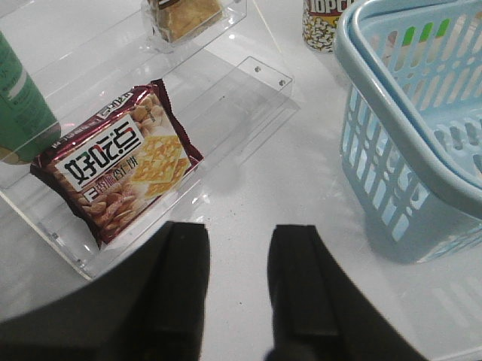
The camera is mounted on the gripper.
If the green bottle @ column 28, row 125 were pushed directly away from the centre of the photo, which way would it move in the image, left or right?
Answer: left
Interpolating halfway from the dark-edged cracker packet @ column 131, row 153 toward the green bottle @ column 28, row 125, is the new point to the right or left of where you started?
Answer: left
